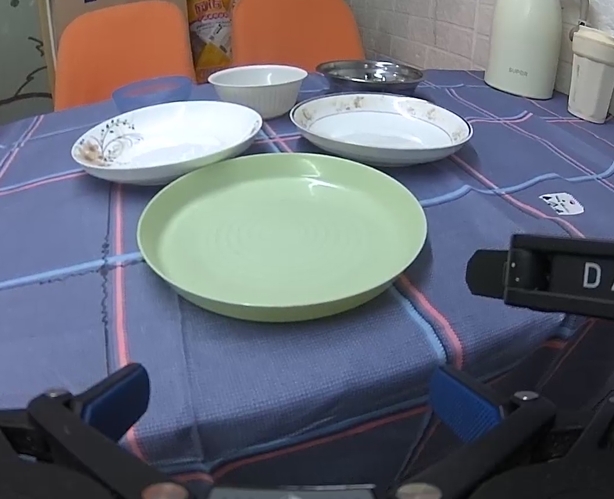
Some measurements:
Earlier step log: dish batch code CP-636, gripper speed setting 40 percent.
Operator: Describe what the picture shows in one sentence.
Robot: A robot gripper is in front of a table with a blue checked cloth, on which sit a green plate, two patterned white plates, several bowls and a pale green jug-like container, with orange chairs behind.
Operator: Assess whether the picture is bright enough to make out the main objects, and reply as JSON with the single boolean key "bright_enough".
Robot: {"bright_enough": true}
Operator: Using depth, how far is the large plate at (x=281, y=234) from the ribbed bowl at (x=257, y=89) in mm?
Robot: It's about 224 mm.
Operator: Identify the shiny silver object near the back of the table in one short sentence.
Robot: It is a metal bowl.
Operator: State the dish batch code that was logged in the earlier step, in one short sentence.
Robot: The dish batch code was CP-636.
